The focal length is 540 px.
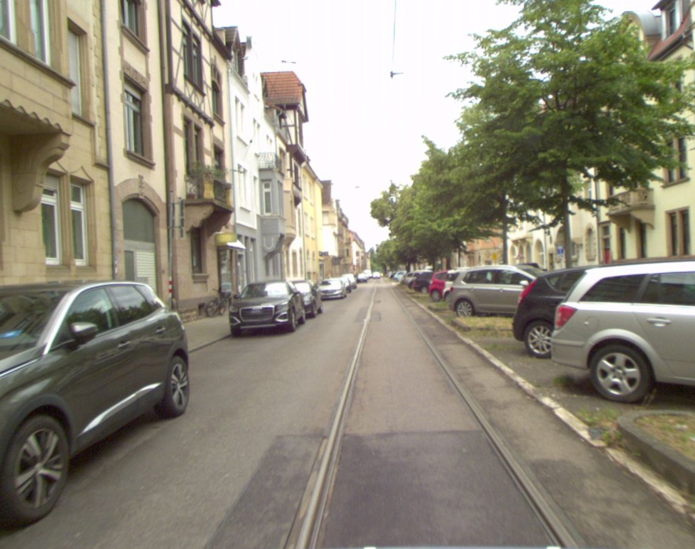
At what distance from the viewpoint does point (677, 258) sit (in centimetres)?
2682

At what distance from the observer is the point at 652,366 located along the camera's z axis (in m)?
5.22

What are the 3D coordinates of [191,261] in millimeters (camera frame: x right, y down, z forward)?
(-5486, -440, 19602)

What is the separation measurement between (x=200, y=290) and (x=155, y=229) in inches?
141

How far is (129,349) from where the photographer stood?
17.4 ft

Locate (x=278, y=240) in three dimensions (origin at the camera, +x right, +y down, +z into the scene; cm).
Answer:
(-403, -201, 3242)

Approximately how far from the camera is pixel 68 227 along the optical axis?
12.4 meters

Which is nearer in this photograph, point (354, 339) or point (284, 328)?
point (354, 339)

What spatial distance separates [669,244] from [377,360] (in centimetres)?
2425

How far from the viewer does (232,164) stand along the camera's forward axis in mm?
26279

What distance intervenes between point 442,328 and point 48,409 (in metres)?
12.0

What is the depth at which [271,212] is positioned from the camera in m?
34.1

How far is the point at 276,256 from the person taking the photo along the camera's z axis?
120ft

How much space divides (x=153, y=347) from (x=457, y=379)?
4.41m

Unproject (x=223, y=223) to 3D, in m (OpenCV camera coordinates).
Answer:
(-4.77, -1.95, 21.26)

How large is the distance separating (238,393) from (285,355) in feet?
11.5

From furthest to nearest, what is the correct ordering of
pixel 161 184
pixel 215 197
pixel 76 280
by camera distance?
pixel 215 197 → pixel 161 184 → pixel 76 280

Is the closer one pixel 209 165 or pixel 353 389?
pixel 353 389

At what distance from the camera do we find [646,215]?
95.2ft

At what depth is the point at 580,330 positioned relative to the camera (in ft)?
19.1

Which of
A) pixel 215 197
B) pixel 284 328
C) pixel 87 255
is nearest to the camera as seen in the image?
pixel 87 255

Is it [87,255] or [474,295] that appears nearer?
[87,255]

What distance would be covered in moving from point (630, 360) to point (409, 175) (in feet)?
130
